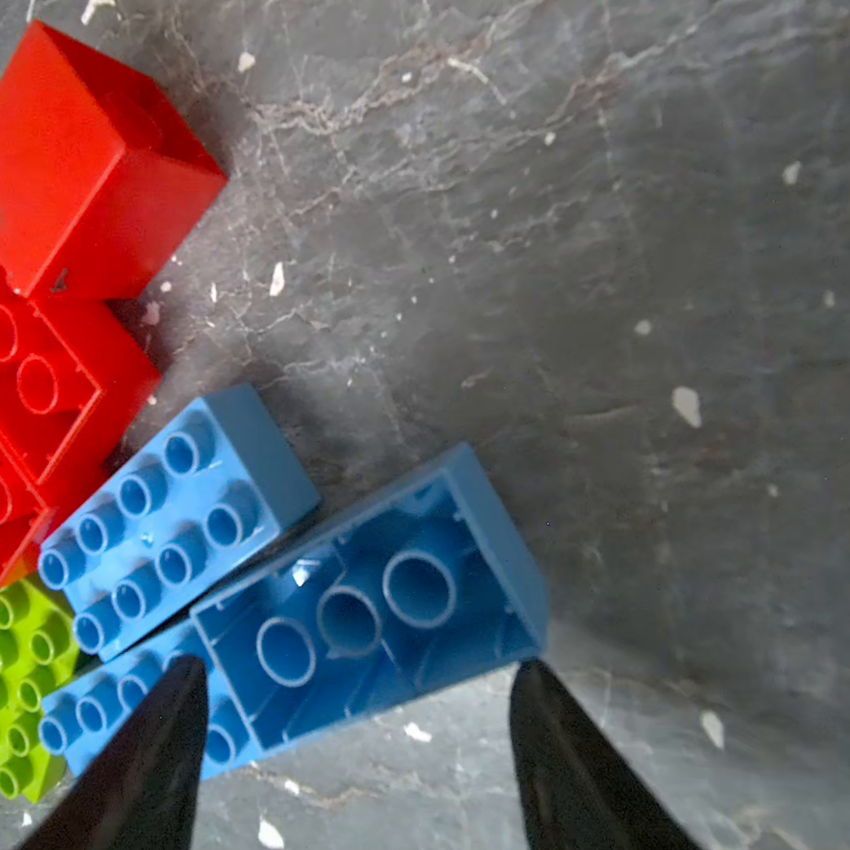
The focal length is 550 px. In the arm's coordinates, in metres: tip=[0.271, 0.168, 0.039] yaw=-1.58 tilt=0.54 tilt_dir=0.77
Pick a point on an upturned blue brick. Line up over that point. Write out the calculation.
Upturned blue brick: at (375, 608)
Going straight down, the gripper lands at: (373, 654)
Offset right in the picture ≈ 0.002 m
Offset up in the picture ≈ 0.010 m
Picture right, in the arm's axes = (cos(yaw), sin(yaw)) = (cos(-1.58), sin(-1.58)) = (-0.009, -1.000)
Picture up, in the arm's axes = (-sin(yaw), cos(yaw)) = (1.000, -0.009)
Move = offset right × picture right + offset up × picture up = 0.002 × (-0.009, -1.000) + 0.010 × (1.000, -0.009) = (0.010, -0.002) m
New position = tip + move = (0.271, 0.168) + (0.010, -0.002) = (0.281, 0.166) m
Length of the move = √(0.010² + (-0.002)²) = 0.010 m
Lined up before moving (within 0.02 m)? 0.010 < 0.02, so yes
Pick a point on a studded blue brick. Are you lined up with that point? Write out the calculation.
Studded blue brick: at (171, 514)
Going straight down, the gripper lands at: (373, 654)
Offset right in the picture ≈ -0.048 m
Offset up in the picture ≈ 0.019 m
Picture right, in the arm's axes = (cos(yaw), sin(yaw)) = (cos(-1.58), sin(-1.58)) = (-0.009, -1.000)
Picture up, in the arm's axes = (-sin(yaw), cos(yaw)) = (1.000, -0.009)
Move = offset right × picture right + offset up × picture up = -0.048 × (-0.009, -1.000) + 0.019 × (1.000, -0.009) = (0.019, 0.048) m
New position = tip + move = (0.271, 0.168) + (0.019, 0.048) = (0.290, 0.216) m
Length of the move = √(0.019² + 0.048²) = 0.052 m
Lined up (within 0.02 m)? 0.052 ≥ 0.02, so no
